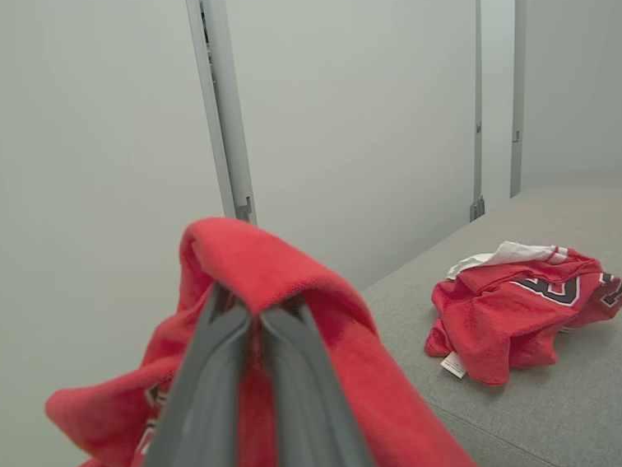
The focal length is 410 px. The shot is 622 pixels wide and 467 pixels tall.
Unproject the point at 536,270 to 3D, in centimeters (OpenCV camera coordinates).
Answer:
(25.6, 4.2, 48.6)

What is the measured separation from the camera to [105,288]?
1.959 ft

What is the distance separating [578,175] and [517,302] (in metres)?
0.98

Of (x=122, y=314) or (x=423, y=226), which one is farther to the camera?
(x=423, y=226)

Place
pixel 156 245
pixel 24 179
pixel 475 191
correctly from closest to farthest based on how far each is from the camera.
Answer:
pixel 24 179 → pixel 156 245 → pixel 475 191

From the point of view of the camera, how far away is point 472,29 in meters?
1.32

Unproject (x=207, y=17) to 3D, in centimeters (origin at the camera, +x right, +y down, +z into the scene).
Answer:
(-17.4, -36.7, 66.2)

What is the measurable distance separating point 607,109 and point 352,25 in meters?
0.74

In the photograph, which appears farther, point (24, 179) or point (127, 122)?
point (127, 122)

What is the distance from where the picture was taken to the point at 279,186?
83.9cm

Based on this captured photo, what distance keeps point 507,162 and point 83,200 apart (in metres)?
1.29

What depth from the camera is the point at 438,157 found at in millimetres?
1312

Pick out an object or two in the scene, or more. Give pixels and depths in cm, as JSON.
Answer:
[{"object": "jersey", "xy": [522, 319], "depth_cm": 44.3}]

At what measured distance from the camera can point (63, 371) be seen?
22.28 inches

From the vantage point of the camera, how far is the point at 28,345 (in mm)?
524

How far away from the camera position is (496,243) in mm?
775

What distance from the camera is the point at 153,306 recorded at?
26.22 inches

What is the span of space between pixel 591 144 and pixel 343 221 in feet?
2.45
